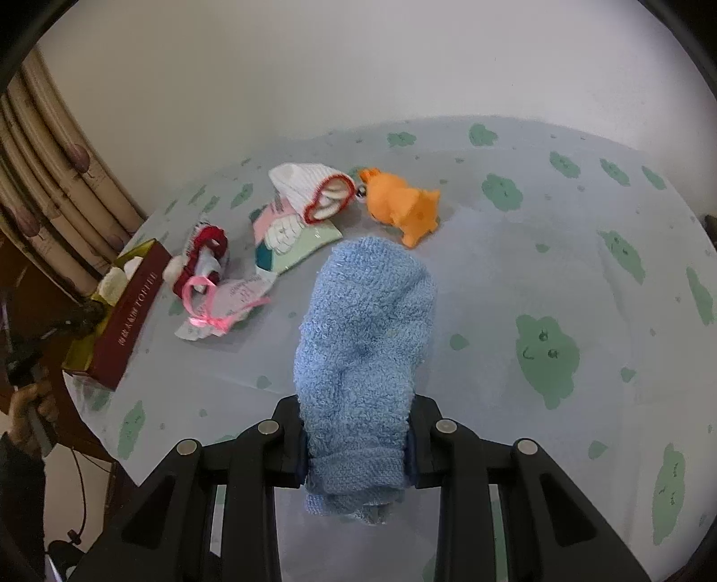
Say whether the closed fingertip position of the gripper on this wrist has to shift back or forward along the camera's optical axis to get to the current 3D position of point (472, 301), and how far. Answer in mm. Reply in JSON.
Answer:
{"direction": "forward", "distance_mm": 53}

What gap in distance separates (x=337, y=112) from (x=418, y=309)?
1.541ft

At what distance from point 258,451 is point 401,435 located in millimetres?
43

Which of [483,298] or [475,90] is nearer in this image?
[483,298]

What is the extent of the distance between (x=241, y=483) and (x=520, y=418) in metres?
0.145

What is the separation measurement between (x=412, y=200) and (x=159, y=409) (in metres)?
0.299

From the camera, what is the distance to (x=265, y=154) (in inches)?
19.91

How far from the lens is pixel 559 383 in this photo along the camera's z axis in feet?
0.424

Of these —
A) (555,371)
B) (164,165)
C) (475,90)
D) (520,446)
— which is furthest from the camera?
(164,165)

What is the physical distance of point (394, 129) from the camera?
0.387 m

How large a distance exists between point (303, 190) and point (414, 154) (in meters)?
0.176

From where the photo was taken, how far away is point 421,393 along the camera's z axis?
157mm

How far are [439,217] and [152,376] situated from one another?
0.342 metres

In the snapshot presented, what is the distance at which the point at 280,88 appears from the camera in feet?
1.240

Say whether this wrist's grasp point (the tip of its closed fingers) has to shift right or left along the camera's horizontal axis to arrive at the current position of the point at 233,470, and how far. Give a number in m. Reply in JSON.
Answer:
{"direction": "left", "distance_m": 0.032}

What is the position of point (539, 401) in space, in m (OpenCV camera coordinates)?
(0.107, 0.058, 0.129)

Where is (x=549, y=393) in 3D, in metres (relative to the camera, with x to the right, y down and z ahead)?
(0.114, 0.054, 0.129)

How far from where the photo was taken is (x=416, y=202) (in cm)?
20.0

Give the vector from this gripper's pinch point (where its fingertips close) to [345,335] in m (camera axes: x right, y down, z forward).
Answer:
(-0.005, -0.025, -0.032)

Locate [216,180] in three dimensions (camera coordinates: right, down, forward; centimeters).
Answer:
(-32.2, -28.2, 52.9)

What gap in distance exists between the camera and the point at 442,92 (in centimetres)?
33.4

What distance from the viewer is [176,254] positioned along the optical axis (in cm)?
37.9

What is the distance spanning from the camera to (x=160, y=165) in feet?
1.878

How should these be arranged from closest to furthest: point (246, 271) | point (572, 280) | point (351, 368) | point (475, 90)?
point (351, 368)
point (572, 280)
point (246, 271)
point (475, 90)

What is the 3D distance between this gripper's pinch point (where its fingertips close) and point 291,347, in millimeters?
91

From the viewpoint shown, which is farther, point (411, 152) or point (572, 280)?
point (411, 152)
